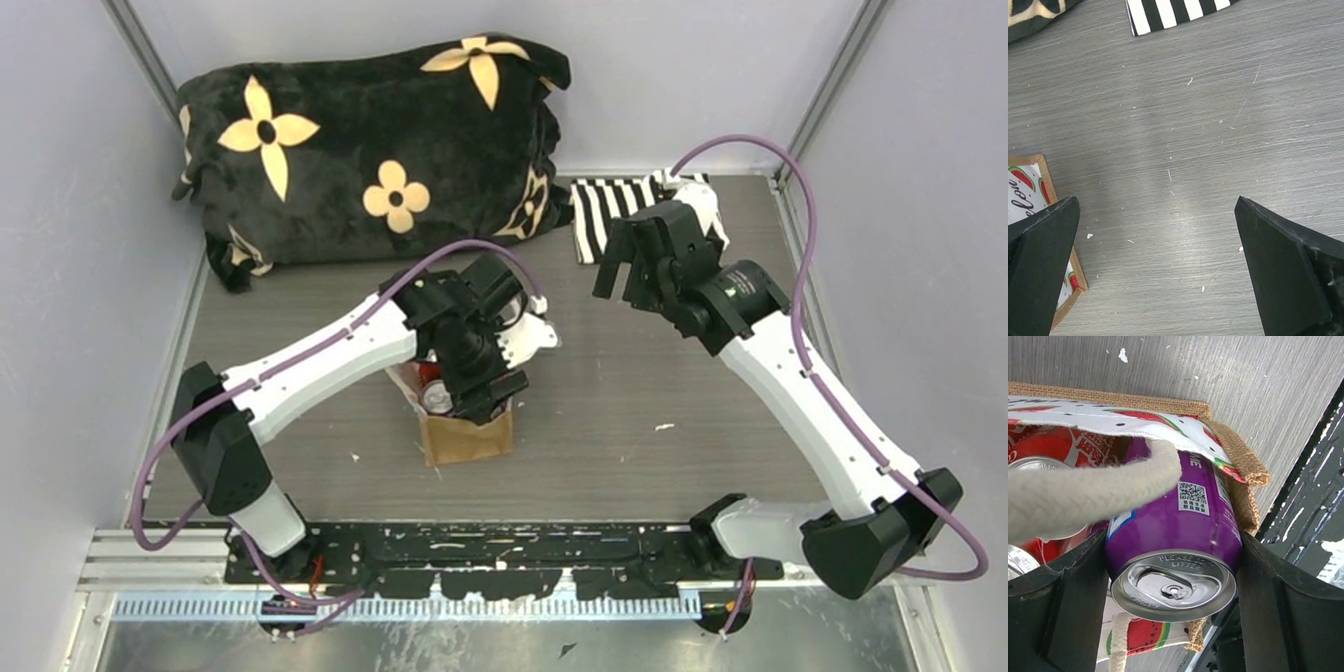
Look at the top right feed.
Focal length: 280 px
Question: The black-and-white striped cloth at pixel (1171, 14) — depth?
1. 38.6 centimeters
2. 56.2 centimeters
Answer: 1

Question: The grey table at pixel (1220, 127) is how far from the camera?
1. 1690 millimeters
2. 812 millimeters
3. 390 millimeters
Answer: 3

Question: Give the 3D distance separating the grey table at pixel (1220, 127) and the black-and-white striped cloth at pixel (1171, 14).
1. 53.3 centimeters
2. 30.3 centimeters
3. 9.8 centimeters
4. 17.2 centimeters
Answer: 4

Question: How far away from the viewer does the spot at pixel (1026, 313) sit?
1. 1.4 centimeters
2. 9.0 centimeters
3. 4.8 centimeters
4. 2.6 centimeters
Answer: 2

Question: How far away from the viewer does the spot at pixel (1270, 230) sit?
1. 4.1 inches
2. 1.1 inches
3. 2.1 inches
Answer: 1

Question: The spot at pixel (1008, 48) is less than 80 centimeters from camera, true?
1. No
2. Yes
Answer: 2

